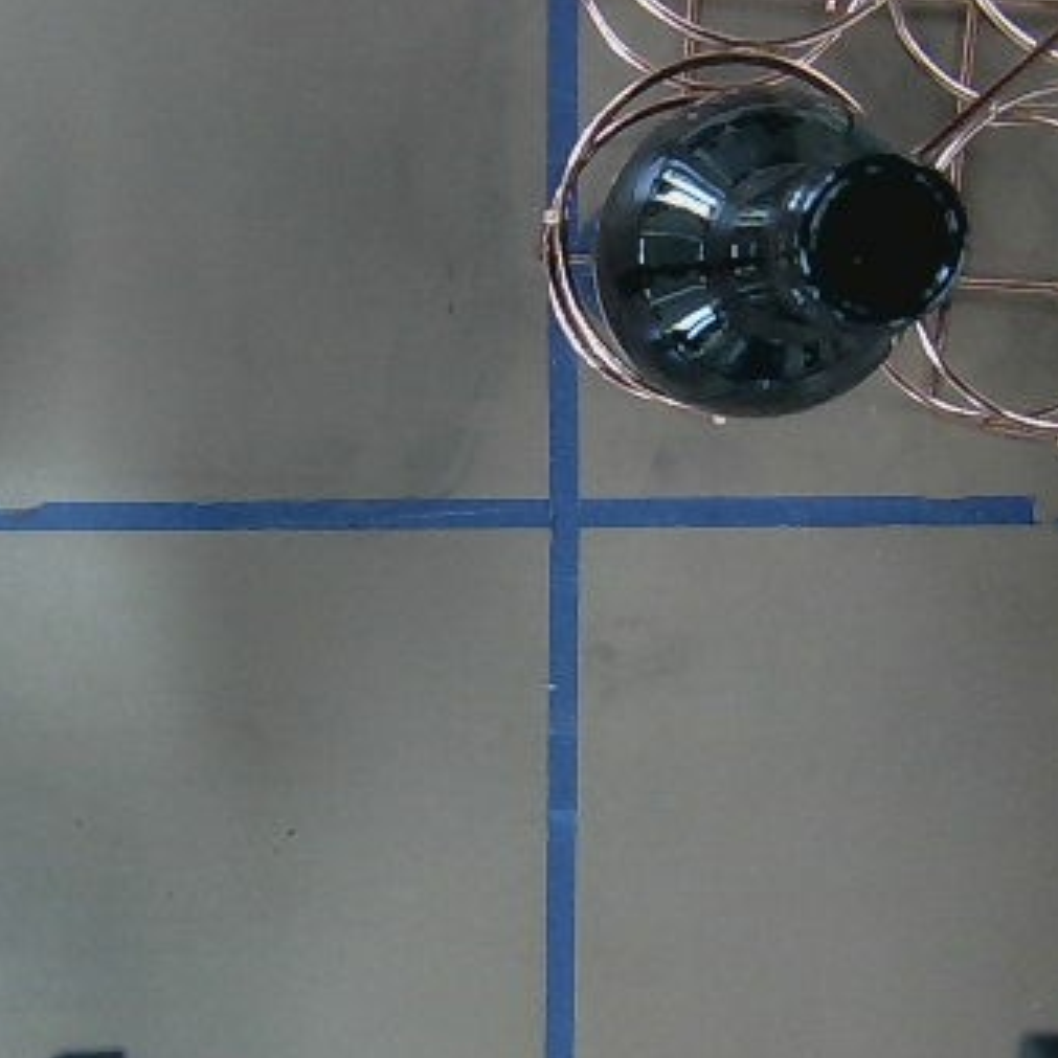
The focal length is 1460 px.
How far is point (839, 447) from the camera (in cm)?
48.2
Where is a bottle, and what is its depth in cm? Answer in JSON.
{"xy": [773, 243], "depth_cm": 23.8}
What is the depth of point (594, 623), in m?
0.491
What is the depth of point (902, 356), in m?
0.479
